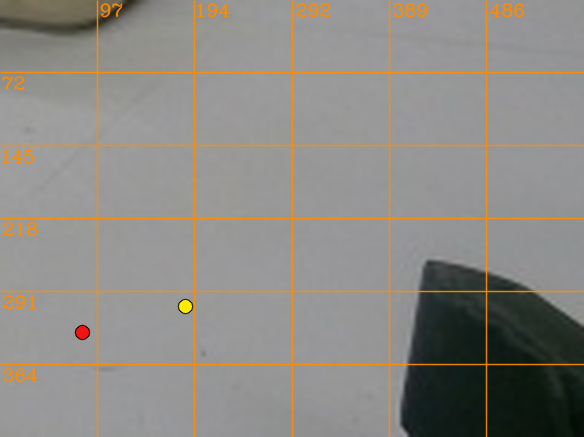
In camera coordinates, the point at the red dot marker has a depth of 18.3 centimetres.
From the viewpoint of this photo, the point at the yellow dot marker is 19.1 centimetres away.
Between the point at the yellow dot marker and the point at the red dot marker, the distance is 2.6 centimetres.
